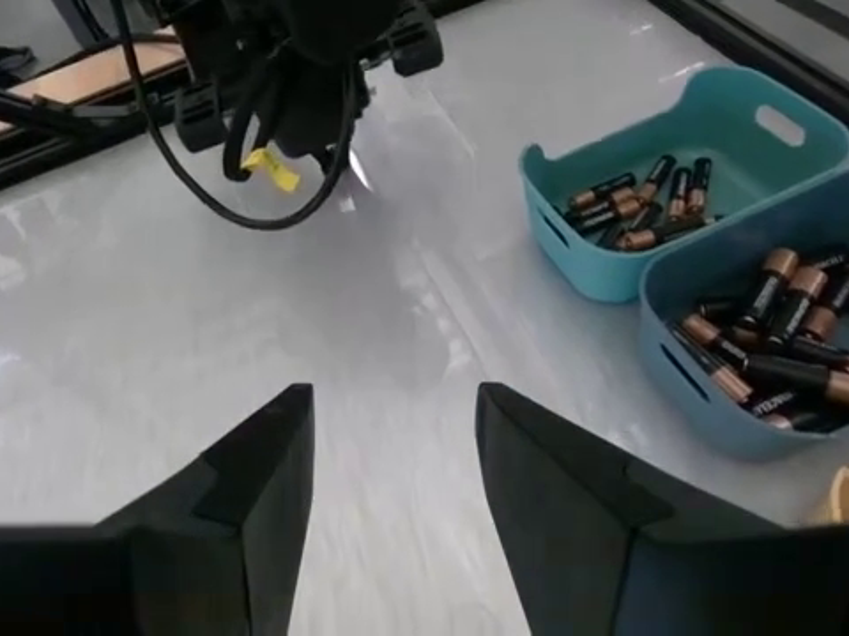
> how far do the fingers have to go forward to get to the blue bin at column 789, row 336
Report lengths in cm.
I'd say 15.9 centimeters.
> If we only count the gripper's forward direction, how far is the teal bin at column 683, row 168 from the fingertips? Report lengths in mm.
278 millimeters.
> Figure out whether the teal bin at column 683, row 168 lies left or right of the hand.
Right, that's it.
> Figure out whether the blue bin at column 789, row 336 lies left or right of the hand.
Right, I think.
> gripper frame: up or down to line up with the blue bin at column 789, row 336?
Move the gripper down.
